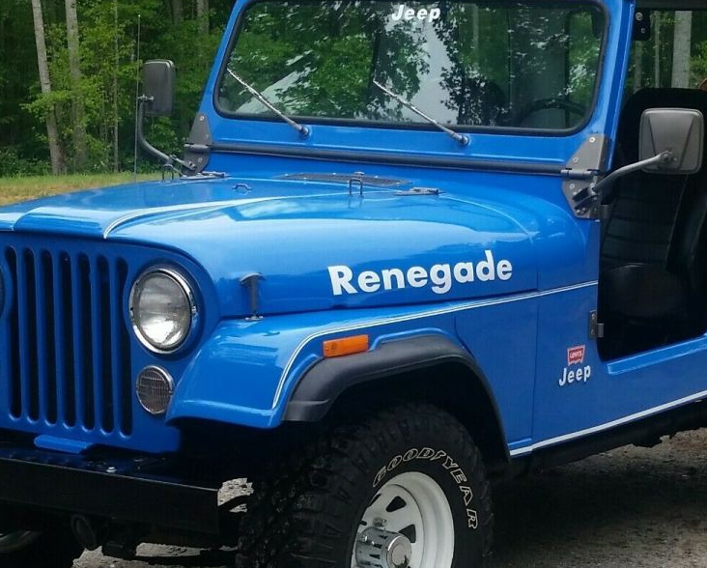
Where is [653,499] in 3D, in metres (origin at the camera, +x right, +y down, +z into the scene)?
(1.27, 0.91, 6.28)

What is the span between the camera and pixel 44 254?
401 centimetres

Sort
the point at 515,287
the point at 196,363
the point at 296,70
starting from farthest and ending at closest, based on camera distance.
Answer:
the point at 296,70 > the point at 515,287 > the point at 196,363

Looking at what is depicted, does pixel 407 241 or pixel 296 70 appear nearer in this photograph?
pixel 407 241

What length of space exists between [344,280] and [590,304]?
1.14 metres

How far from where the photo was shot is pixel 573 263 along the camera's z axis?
15.5 ft

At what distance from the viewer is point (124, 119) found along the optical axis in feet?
117

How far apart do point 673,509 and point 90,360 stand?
3.06 metres

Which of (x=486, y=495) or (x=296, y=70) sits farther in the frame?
(x=296, y=70)

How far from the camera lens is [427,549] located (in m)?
4.19

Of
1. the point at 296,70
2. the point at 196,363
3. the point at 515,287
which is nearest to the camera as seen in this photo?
the point at 196,363

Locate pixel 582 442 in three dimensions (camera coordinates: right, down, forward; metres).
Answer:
(0.76, 0.52, 4.90)

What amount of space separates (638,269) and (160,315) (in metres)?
2.30

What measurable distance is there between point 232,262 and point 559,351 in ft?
4.28

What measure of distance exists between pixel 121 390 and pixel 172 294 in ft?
1.02

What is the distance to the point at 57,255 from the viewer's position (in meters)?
3.98

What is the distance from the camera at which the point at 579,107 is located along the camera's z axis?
4.89 metres

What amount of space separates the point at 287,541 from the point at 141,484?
399 millimetres

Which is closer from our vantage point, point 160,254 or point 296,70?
point 160,254

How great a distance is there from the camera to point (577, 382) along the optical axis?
15.6 feet

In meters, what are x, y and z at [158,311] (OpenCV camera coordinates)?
(-0.50, 0.07, 3.81)

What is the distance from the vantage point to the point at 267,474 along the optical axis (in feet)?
12.7

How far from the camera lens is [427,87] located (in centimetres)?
521
